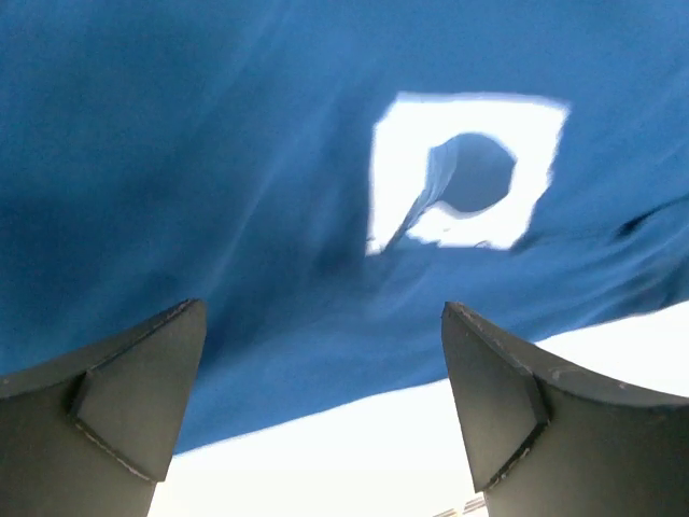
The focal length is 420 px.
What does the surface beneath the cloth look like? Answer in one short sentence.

It is a bright white surface.

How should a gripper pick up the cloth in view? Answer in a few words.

Pinch an edge or fold gently

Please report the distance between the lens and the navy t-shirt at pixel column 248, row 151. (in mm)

176 mm.

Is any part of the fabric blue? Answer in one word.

Yes

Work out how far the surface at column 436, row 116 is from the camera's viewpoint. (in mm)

205 mm.

